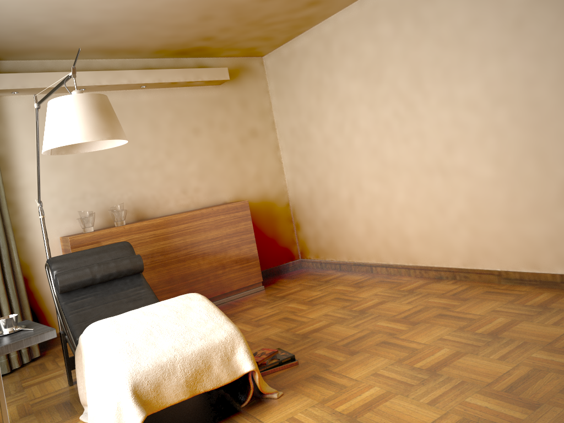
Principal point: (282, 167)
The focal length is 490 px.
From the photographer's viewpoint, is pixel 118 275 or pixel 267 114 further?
pixel 267 114

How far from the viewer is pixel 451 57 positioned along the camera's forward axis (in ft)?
11.9

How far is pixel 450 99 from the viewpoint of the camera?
12.1 feet

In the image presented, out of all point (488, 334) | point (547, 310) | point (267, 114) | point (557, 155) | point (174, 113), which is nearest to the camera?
point (488, 334)

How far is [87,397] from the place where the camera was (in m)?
2.33

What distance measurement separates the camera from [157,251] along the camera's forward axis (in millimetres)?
4256

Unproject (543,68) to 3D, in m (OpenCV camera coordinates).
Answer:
(1.66, -0.63, 3.09)

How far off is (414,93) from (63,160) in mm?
3093

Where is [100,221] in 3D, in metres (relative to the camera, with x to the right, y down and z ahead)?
(-1.66, 0.49, 4.45)

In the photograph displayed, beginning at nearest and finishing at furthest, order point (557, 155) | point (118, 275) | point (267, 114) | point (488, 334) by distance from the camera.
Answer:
point (488, 334), point (557, 155), point (118, 275), point (267, 114)

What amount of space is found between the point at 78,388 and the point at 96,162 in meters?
2.36

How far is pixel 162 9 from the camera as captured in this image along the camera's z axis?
3.69 m

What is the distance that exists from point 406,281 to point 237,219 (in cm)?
167

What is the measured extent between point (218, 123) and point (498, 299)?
3.22 m

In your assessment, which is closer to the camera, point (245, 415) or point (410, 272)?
point (245, 415)

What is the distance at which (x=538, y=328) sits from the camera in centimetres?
261

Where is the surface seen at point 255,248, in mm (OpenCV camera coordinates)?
(-258, 798, 4794)

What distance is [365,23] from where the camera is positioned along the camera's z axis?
428 centimetres

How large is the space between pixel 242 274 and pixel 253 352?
163 cm

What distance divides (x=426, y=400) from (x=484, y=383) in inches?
11.0

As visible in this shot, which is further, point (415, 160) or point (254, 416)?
point (415, 160)

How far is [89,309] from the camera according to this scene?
10.1 ft

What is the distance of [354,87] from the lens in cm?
450
